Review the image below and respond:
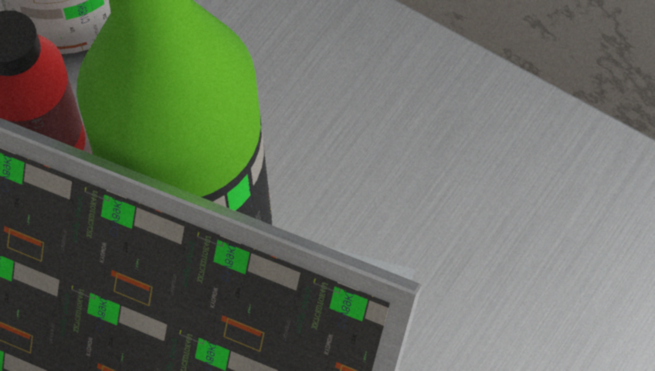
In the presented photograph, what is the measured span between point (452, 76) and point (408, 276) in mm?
124

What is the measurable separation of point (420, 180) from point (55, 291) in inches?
9.59

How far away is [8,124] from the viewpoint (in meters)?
0.698

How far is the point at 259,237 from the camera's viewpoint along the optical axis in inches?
26.42

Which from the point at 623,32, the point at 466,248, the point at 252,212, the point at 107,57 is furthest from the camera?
the point at 623,32

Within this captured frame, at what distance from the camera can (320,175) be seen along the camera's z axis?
0.898 m

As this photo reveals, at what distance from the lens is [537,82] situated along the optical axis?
923 mm

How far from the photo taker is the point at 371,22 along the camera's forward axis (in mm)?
943

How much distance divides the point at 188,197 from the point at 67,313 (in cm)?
9.0

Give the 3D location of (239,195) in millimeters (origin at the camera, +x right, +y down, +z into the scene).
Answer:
(-39, 5, 745)

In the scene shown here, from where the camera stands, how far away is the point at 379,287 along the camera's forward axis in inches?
26.01

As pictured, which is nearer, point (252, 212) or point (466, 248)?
point (252, 212)

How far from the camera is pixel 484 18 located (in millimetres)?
1288

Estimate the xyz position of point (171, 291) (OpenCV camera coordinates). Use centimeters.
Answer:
(-6.5, 4.4, 70.1)

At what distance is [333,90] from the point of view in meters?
0.923

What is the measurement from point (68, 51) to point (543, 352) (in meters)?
0.309

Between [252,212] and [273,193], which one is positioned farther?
[273,193]

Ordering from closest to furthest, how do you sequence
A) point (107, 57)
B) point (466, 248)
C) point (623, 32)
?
point (107, 57)
point (466, 248)
point (623, 32)

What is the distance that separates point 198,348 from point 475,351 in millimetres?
190

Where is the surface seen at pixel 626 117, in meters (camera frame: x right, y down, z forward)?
(0.228, -0.052, 1.280)

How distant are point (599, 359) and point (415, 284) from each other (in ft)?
0.713

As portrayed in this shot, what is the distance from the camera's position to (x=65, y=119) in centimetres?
86.6
